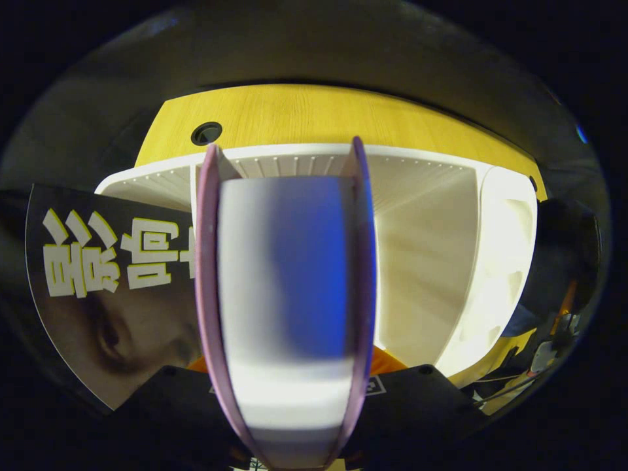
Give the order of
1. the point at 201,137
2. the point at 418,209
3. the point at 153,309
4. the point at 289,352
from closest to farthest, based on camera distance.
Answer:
the point at 289,352 < the point at 153,309 < the point at 418,209 < the point at 201,137

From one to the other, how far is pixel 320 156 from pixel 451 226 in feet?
0.385

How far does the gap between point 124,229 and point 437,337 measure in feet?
0.826

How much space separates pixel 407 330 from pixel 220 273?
0.229 metres

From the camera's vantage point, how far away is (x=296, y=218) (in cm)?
6.9

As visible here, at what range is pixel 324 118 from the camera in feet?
0.919

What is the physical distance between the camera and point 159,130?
0.241 meters

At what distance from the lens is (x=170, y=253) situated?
12.3 cm

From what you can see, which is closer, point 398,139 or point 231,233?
point 231,233

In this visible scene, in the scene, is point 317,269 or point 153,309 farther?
point 153,309

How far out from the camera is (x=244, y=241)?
0.220 feet

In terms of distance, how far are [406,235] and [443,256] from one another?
70 millimetres

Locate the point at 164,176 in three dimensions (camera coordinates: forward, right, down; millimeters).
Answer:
(92, -84, -39)

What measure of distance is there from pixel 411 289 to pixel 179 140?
1.296 feet

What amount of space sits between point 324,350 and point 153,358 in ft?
0.378

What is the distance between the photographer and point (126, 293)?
0.253ft

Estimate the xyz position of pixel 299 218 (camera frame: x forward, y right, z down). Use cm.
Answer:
(6.9, -0.5, -0.6)

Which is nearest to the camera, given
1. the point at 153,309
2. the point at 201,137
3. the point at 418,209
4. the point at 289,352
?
the point at 289,352

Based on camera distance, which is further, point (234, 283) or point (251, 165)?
point (251, 165)

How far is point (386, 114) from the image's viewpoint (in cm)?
29.6

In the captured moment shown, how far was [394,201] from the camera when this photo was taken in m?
0.206

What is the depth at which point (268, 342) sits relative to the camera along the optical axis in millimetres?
63

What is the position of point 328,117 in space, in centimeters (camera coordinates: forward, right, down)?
(28.1, 2.7, -21.0)
